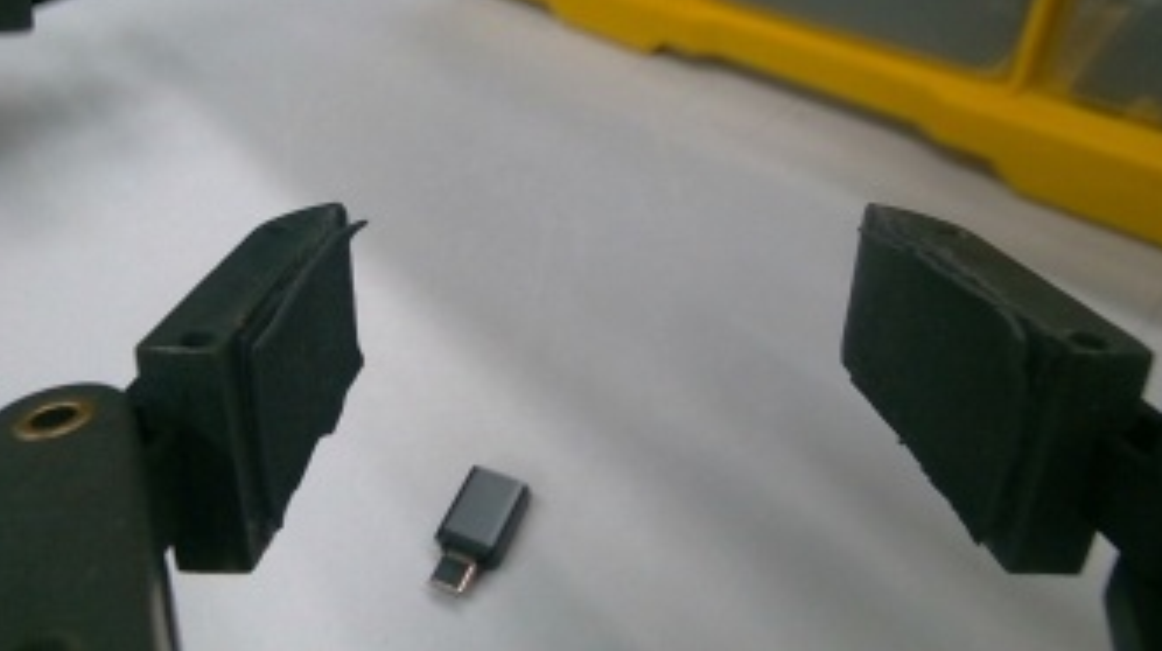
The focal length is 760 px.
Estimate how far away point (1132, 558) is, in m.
0.067
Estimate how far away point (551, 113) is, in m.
0.286
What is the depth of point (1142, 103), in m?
0.194
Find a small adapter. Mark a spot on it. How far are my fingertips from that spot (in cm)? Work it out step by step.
Where the fingertips would meet: pixel (601, 278), depth ≈ 11.2 cm
Small adapter: pixel (477, 526), depth ≈ 16.1 cm
Ahead = object depth − fingertip depth = 16.1 − 11.2 = 4.9 cm
Right of the fingertips ≈ -2.2 cm
Down from the fingertips ≈ 5.6 cm
Distance = √(ahead² + right² + down²) = √(4.9² + (-2.2)² + 5.6²) = 7.8 cm
